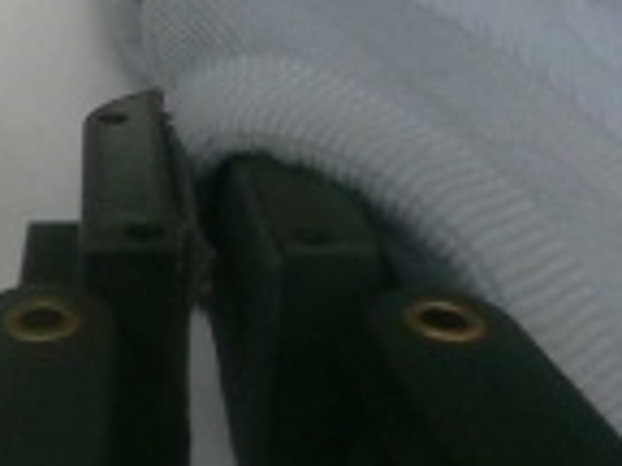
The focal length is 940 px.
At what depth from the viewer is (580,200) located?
12.7cm

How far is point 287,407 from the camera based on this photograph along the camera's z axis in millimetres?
82

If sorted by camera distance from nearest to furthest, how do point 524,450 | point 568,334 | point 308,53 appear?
point 524,450 < point 568,334 < point 308,53

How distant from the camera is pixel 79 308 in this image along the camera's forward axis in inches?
2.90

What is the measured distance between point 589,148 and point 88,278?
3.61 inches

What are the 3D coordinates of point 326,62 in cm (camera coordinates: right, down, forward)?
(0.2, -2.3, 12.8)

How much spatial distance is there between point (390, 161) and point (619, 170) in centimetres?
6.1

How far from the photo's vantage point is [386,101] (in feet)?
0.333

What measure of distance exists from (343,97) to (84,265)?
3.5cm

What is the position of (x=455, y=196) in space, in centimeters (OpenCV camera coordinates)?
(1.3, -0.4, 9.6)

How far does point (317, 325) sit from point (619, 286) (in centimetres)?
4.9

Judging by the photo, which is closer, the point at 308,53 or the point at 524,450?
the point at 524,450

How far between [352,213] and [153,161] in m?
0.020

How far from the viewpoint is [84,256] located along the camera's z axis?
78 millimetres

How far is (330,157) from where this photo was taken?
9.6 cm

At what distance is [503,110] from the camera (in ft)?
0.469

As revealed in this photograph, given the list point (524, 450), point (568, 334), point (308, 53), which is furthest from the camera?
point (308, 53)

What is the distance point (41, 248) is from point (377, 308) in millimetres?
32

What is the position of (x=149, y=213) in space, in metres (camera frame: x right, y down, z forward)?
(-0.014, -0.002, 0.083)

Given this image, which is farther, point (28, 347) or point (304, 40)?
point (304, 40)

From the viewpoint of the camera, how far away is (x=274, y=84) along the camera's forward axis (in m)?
0.099

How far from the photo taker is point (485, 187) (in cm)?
9.8

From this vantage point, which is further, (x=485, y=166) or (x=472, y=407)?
(x=485, y=166)
